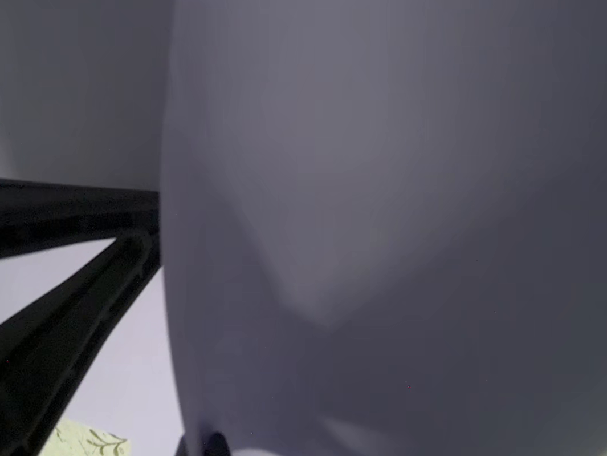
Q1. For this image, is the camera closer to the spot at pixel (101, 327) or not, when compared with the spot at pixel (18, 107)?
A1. yes

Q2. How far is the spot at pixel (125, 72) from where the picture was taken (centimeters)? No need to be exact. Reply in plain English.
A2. It's roughly 10 cm from the lens.

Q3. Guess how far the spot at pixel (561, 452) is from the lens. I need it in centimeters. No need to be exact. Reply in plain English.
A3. Looks like 11 cm.

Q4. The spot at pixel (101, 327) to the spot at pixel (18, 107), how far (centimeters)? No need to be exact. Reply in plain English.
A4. That's roughly 8 cm.

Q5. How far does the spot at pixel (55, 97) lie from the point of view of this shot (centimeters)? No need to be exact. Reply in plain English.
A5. About 10 cm from the camera.

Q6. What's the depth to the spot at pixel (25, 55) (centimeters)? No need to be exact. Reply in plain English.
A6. The depth is 10 cm.

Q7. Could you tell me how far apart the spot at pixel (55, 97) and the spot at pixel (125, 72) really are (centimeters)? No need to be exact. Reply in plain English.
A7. About 3 cm.

